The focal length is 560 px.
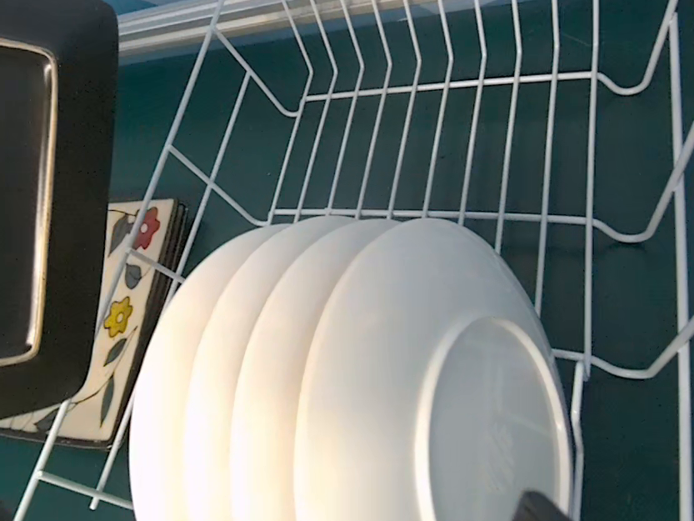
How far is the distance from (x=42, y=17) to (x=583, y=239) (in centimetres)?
34.0

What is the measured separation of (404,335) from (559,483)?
11.7cm

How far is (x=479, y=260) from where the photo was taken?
11.59 inches

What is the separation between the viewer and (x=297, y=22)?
0.48 m

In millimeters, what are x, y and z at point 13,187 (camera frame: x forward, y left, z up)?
(225, 148, 30)

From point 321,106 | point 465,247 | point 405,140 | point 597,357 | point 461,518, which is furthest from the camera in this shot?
point 321,106

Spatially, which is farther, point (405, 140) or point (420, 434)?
point (405, 140)

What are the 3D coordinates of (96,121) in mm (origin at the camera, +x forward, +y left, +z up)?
(245, 119, 62)

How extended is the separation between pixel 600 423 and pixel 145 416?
0.25 meters

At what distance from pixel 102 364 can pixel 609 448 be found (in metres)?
0.37

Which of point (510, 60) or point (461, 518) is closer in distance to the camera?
point (461, 518)

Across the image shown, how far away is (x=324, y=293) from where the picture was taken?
0.777ft

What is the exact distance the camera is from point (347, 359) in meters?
0.23

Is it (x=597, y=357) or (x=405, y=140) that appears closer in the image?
(x=597, y=357)

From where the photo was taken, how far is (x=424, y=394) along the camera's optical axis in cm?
23.5

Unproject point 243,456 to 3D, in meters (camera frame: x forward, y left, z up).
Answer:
(0.218, 0.041, -0.069)

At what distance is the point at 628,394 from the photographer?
1.159ft

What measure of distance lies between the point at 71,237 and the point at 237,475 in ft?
0.41

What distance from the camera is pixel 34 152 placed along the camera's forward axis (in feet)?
0.75

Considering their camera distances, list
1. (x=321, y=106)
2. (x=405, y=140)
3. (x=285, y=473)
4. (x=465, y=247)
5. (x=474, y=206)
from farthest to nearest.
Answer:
1. (x=321, y=106)
2. (x=405, y=140)
3. (x=474, y=206)
4. (x=465, y=247)
5. (x=285, y=473)

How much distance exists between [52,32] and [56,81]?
0.02 meters

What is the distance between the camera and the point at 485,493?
0.26 meters

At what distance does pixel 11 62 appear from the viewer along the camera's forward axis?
0.22 metres
